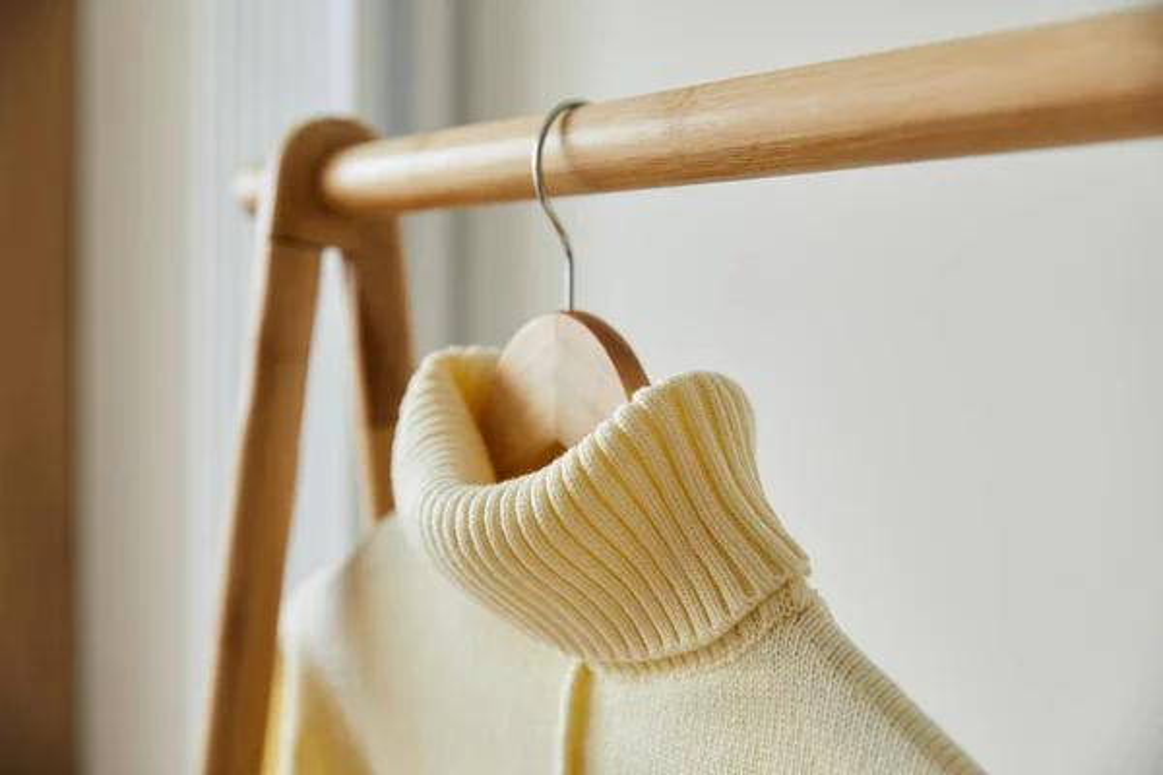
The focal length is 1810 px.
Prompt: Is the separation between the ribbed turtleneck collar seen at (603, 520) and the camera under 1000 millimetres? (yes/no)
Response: Yes

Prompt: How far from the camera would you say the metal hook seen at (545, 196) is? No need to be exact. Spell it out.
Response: Six hundred ninety-one millimetres

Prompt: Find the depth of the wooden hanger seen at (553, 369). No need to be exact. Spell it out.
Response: Seven hundred fourteen millimetres

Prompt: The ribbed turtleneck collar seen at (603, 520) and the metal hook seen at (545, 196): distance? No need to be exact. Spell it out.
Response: One hundred thirty-three millimetres

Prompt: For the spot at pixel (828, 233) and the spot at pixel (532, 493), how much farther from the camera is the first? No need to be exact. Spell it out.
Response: Two hundred ninety-three millimetres

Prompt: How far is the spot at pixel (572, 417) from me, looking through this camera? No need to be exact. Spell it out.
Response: Seven hundred nine millimetres

